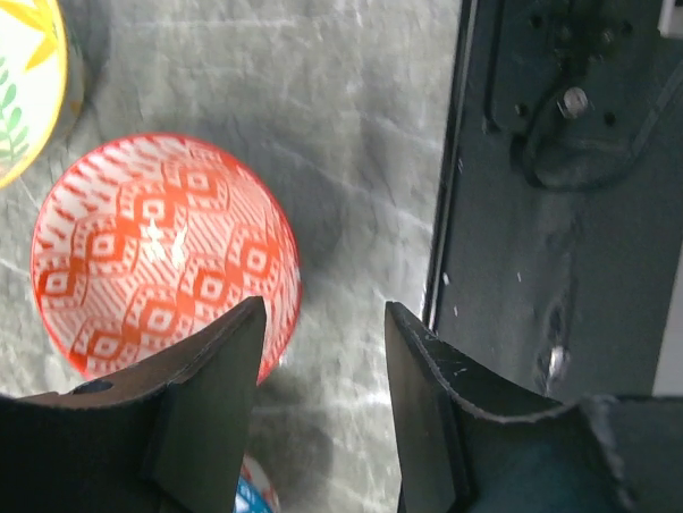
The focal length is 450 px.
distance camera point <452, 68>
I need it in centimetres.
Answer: 21.7 centimetres
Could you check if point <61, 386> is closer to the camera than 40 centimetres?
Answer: yes
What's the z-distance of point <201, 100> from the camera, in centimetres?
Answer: 22.8 centimetres
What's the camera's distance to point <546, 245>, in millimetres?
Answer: 224 millimetres
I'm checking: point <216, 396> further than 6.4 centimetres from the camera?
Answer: yes
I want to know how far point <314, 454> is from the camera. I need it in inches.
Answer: 9.9 inches
